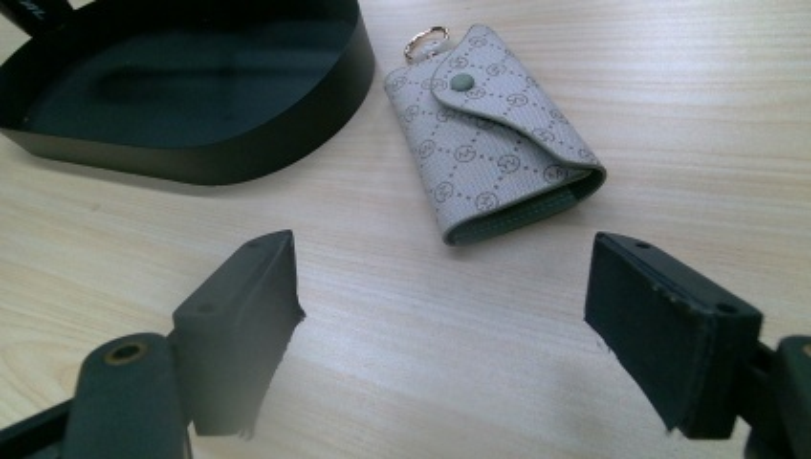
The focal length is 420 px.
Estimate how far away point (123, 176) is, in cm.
24.7
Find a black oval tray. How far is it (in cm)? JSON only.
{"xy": [238, 157], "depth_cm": 20.5}
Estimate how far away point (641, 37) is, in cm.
21.1
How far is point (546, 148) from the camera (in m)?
0.150
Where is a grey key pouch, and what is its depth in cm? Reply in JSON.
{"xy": [492, 134], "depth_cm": 16.8}
